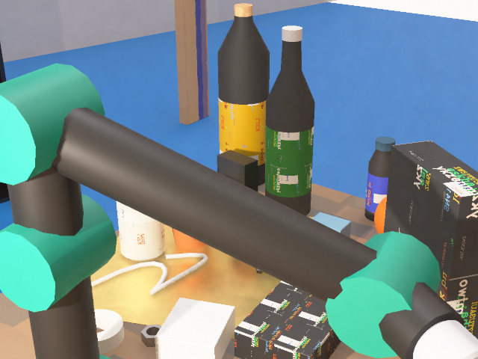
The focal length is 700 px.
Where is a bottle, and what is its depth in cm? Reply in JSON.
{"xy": [290, 129], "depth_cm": 105.8}
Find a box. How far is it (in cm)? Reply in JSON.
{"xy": [196, 330], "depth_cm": 80.5}
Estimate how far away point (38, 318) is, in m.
0.66
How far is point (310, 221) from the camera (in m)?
0.62
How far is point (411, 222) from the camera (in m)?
0.84
